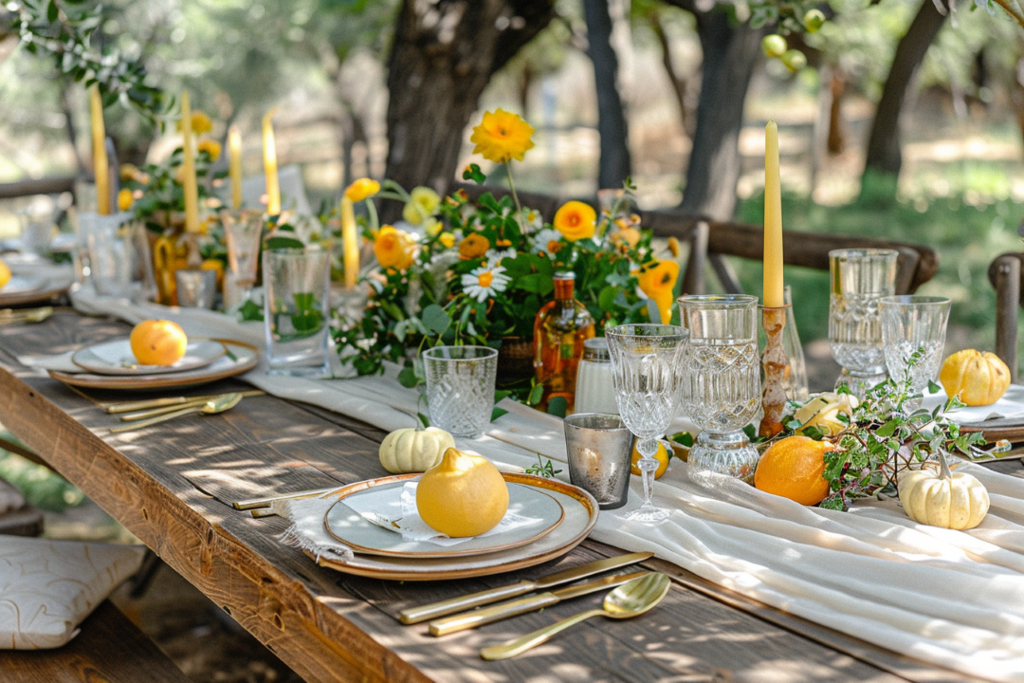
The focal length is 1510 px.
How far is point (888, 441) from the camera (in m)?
1.46
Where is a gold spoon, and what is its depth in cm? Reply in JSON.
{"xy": [612, 607], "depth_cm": 128.2}
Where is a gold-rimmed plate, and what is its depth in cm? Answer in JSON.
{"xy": [487, 563], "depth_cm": 132.9}
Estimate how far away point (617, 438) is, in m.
1.48
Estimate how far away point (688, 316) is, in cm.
155.3
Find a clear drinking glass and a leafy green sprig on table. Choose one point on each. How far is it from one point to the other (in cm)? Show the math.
Clear drinking glass: pixel (649, 392), depth ≈ 146.7 cm
Leafy green sprig on table: pixel (887, 439), depth ≈ 146.1 cm
Gap in the image plane ≈ 23.6 cm
Depth gap = 146.7 - 146.1 = 0.6 cm
Straight-line distance = sqrt(gap in the image plane^2 + depth gap^2) = sqrt(23.6^2 + 0.6^2) = 23.6 cm
